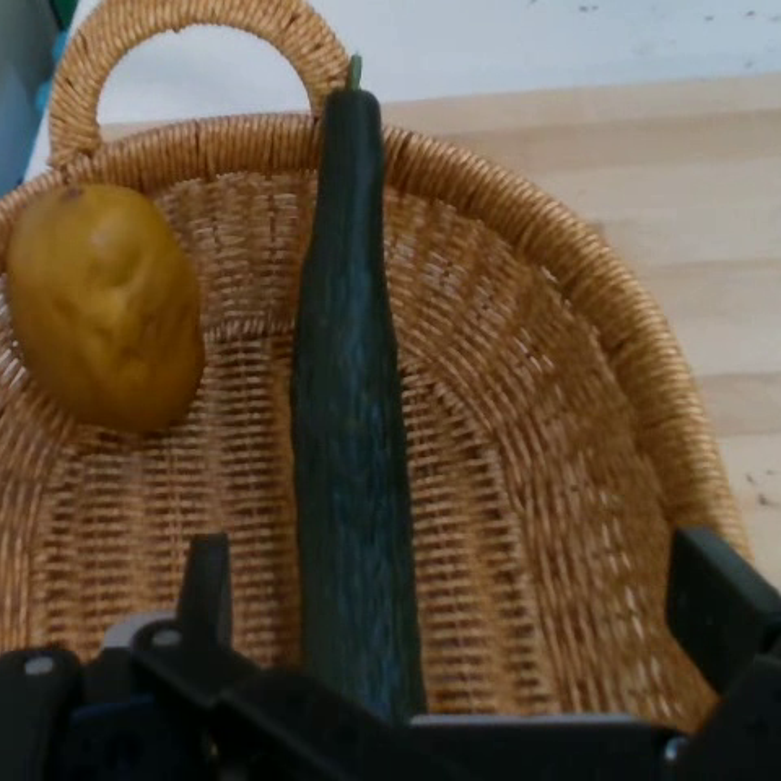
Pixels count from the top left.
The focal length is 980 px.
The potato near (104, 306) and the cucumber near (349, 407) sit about 8.2 centimetres from each other.
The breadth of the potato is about 6.3 centimetres.
